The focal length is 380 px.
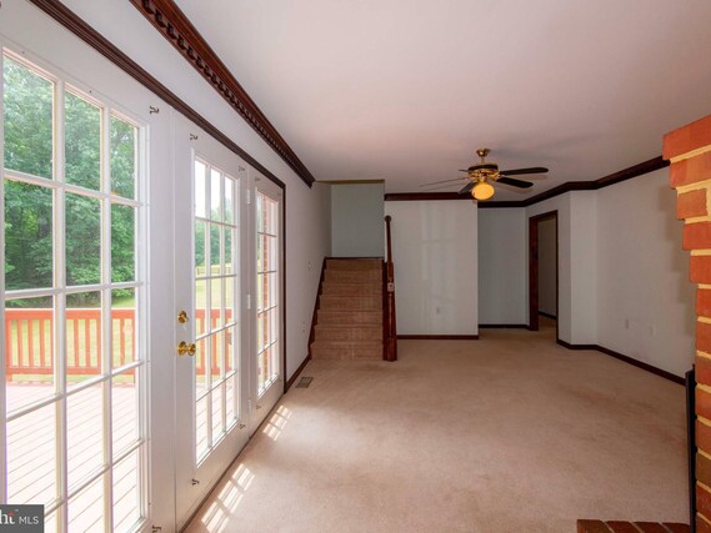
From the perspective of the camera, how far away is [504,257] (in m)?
7.28

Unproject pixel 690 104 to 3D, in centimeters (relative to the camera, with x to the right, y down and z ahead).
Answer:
(240, -117, 271)

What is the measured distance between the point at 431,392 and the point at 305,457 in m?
1.65

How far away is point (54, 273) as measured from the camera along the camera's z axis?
113cm

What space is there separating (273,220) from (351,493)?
2.27 meters

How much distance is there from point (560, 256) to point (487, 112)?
153 inches

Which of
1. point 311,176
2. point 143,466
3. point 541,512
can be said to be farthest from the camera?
point 311,176

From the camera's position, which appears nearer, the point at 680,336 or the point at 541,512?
the point at 541,512

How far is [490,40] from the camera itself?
6.34 ft

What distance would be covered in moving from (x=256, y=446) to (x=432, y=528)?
1.37m

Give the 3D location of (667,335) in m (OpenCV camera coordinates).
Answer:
(3.44, 0.76, 4.16)

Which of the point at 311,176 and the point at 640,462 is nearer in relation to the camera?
the point at 640,462

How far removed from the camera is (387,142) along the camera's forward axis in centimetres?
362

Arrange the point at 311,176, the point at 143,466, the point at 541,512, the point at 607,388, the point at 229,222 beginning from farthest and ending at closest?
the point at 311,176, the point at 607,388, the point at 229,222, the point at 541,512, the point at 143,466

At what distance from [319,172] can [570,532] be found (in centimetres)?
417

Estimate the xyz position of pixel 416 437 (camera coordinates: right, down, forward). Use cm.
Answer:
(45, 126, 280)

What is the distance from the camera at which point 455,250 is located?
6.28 m

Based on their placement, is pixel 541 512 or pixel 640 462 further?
pixel 640 462

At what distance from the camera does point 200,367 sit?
2.06m

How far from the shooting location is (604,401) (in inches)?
139

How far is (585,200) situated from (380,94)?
14.3 feet

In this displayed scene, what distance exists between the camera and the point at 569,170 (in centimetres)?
475

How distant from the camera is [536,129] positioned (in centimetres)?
325
